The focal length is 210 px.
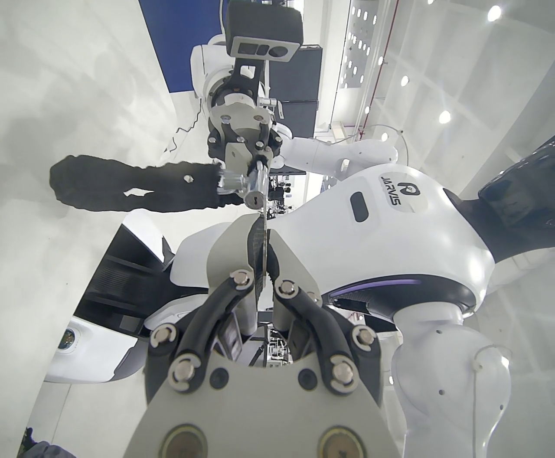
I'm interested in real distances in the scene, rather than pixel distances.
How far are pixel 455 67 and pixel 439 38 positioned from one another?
0.71m

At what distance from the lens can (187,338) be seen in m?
0.07

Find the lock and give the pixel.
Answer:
(250, 189)

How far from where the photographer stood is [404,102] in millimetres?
4655

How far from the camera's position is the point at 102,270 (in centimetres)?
68.7

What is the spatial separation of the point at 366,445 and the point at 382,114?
7.08 m

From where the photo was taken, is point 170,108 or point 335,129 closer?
point 170,108

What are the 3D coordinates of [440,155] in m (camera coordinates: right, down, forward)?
(3.602, -1.574, 4.072)

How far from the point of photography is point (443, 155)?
13.101 ft

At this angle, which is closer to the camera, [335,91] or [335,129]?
[335,91]

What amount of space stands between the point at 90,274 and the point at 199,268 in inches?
8.57

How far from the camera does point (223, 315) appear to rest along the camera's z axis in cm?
7.9

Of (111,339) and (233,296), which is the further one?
(111,339)

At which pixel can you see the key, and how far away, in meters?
(265, 255), 0.116 meters

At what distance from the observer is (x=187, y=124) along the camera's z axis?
200.8 cm

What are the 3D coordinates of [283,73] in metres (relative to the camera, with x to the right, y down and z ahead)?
(0.279, -2.443, 3.110)

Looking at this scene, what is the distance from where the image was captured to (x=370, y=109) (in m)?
5.83

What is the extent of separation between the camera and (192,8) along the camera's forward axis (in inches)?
20.30

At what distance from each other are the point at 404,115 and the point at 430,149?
1.16 metres
